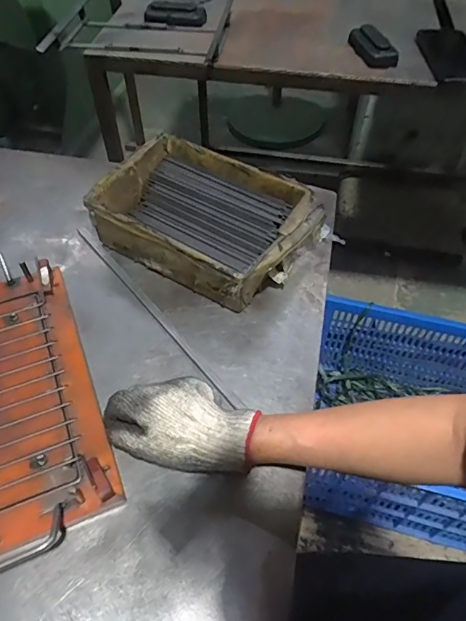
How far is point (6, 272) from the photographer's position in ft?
1.871

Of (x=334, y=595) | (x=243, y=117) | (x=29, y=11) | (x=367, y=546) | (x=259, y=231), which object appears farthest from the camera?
(x=243, y=117)

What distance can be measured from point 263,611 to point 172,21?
0.889m

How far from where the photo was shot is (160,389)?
43.8 centimetres

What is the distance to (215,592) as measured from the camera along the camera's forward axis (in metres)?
0.398

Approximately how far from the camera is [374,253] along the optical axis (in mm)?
1523

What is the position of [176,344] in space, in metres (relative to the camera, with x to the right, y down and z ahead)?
(-0.066, 0.040, 0.538)

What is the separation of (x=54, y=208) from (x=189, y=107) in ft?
5.607

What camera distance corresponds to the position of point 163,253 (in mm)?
556

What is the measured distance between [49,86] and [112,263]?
1722 millimetres

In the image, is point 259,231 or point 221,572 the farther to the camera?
point 259,231

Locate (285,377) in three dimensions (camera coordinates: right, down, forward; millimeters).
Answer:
(58, 74, 518)

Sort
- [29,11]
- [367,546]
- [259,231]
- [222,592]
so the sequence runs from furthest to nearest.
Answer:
[29,11]
[367,546]
[259,231]
[222,592]

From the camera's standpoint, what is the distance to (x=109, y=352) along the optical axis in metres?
0.534

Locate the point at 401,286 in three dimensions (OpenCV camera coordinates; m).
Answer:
(0.546, -0.079, 1.511)

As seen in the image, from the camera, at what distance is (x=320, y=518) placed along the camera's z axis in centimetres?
110.7

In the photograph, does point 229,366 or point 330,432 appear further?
point 229,366

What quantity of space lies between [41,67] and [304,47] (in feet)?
4.999

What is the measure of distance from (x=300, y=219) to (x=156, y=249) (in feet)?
0.580

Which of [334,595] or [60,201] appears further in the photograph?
[60,201]

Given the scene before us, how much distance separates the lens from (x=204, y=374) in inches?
20.19

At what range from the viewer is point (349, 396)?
1250 millimetres

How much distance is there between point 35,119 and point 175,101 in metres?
0.619
